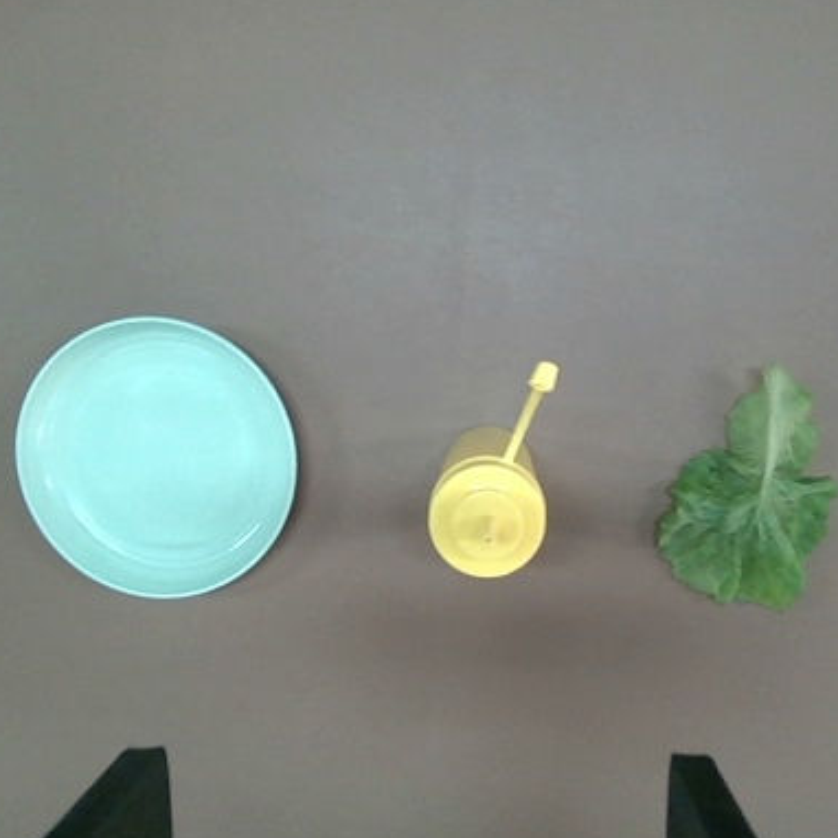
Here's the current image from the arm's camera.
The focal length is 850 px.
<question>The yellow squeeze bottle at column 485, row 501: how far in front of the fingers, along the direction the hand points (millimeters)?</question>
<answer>Approx. 277 millimeters.</answer>
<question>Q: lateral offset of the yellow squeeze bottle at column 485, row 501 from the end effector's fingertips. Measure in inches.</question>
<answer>Roughly 0.6 inches to the right for the yellow squeeze bottle at column 485, row 501.</answer>
